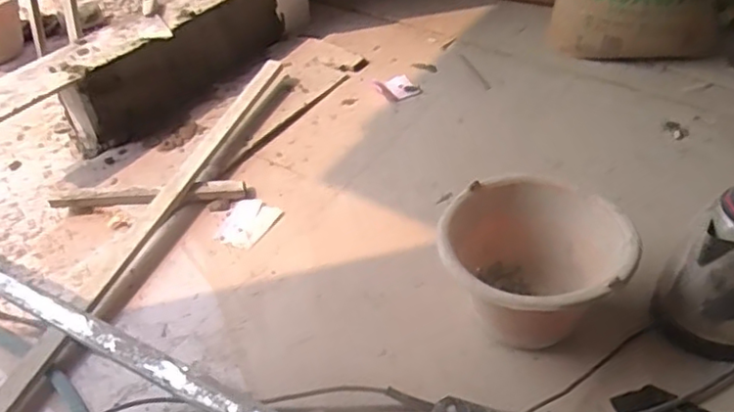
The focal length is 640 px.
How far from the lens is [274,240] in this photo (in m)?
1.09

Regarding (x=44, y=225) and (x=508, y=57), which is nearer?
(x=44, y=225)

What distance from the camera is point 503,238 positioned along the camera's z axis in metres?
0.95

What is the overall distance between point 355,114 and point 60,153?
2.023 feet

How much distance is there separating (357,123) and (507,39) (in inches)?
17.82

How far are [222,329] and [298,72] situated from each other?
691mm

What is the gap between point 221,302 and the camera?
1002 millimetres

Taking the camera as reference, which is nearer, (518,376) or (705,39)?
(518,376)

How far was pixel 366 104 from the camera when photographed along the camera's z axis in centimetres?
137.4

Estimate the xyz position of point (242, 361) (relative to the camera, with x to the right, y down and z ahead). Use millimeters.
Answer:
(-181, 226, 921)

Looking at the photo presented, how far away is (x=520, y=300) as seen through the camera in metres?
0.77

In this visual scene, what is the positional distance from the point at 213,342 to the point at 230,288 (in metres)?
0.10

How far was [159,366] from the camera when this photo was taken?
611 millimetres

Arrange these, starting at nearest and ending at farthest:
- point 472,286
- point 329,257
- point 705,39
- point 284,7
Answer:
point 472,286 → point 329,257 → point 705,39 → point 284,7

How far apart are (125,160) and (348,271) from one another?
51.5 centimetres

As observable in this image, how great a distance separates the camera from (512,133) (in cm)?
127.5

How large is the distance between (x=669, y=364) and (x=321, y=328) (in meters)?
0.49

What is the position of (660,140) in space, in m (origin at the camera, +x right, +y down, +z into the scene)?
(0.565, -0.126, 1.225)

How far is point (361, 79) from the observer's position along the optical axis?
1.44 metres

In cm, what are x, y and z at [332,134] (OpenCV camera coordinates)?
(-7.1, -14.7, 130.6)

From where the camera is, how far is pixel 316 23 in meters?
1.61

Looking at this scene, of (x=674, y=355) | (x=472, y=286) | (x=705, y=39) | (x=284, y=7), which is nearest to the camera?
(x=472, y=286)

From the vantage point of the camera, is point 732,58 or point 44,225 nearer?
point 44,225
